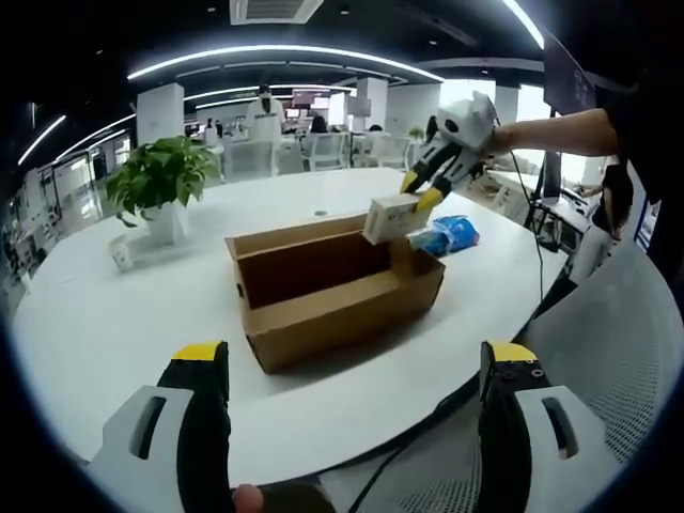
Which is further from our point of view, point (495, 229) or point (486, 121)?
point (495, 229)

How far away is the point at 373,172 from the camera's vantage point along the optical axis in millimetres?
1222

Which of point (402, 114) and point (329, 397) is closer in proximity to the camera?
point (329, 397)

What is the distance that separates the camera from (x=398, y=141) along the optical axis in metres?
2.802

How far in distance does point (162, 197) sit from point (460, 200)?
3.568 ft

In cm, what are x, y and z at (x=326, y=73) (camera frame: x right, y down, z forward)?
(-73.2, -496.6, 499.2)

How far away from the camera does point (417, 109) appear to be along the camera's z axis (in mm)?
5450

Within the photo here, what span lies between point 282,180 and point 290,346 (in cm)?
95.6

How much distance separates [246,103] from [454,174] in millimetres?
7352

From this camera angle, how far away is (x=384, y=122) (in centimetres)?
623.1

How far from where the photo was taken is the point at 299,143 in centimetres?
286.0

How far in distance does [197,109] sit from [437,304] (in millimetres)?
7680

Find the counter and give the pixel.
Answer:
(107, 331)

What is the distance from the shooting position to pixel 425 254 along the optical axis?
365 mm

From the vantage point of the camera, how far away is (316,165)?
2854 millimetres

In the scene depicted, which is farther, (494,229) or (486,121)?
(494,229)

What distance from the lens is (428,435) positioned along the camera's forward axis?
0.188m

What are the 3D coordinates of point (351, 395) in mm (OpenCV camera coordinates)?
(-2, 182, 238)

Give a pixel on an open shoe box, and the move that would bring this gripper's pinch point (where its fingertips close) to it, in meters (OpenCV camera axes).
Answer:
[333, 285], offset (-0.031, 0.018, 0.290)
